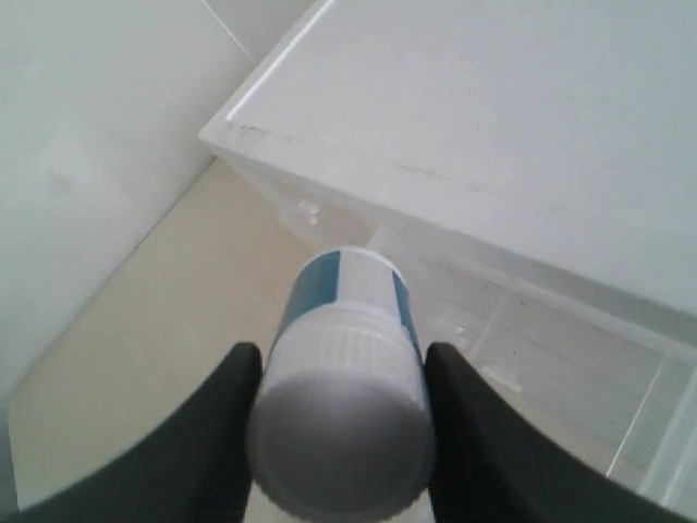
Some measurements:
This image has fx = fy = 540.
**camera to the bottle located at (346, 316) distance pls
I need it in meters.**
Around 0.101 m.

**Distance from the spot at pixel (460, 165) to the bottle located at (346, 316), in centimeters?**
Around 11.3 cm.

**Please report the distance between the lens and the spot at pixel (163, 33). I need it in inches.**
Around 31.3 in.

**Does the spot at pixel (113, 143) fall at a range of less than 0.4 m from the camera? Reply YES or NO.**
NO.

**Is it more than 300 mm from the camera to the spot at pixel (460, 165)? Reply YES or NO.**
NO.

